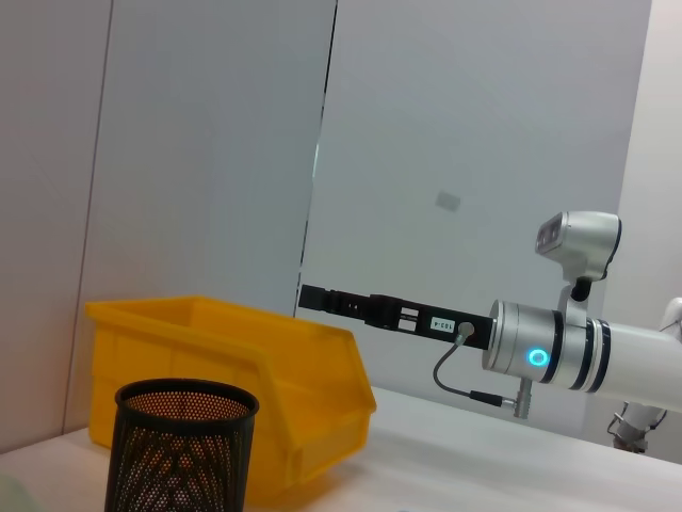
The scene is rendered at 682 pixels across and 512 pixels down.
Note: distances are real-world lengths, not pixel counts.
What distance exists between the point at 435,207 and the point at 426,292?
0.12 m

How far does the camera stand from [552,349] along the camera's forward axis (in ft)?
1.68

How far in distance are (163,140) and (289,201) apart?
0.27m

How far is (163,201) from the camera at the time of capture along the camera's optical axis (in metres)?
0.65

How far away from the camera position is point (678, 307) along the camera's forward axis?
204.7 centimetres

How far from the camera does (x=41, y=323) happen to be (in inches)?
21.30

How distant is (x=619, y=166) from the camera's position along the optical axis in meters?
0.79

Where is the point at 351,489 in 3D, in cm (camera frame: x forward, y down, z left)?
(54.7, 19.3, -1.5)

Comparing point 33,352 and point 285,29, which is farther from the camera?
point 285,29

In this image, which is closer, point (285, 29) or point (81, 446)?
point (81, 446)

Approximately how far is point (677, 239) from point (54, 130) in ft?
7.14

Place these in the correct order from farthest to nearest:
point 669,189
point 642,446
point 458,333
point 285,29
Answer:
point 669,189, point 642,446, point 285,29, point 458,333

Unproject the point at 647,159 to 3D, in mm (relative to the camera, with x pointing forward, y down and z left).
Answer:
(2238, -340, -1070)

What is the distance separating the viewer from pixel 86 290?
1.905ft

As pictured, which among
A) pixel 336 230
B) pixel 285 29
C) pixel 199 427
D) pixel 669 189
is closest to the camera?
pixel 199 427

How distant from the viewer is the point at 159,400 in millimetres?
415

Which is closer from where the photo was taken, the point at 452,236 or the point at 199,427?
the point at 199,427

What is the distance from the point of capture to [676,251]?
221.0 centimetres

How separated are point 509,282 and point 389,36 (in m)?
0.37

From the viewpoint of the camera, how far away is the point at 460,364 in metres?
0.86

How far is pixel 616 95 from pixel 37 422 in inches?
28.31

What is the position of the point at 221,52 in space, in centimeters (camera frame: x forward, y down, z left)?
(70.4, -22.2, 12.1)

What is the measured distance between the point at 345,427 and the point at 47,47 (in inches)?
14.98
